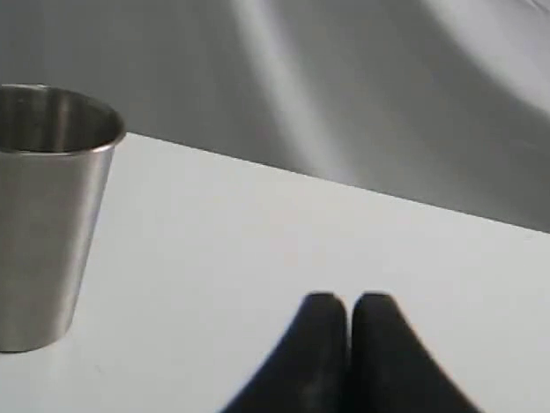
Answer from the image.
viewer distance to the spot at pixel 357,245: 0.63 m.
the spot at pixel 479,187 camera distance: 1.46 m.
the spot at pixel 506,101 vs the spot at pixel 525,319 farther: The spot at pixel 506,101.
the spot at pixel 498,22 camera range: 1.35 m.
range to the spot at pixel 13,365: 0.42 m.
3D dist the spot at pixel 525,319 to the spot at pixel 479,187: 0.91 m.
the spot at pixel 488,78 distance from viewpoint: 1.38 m.
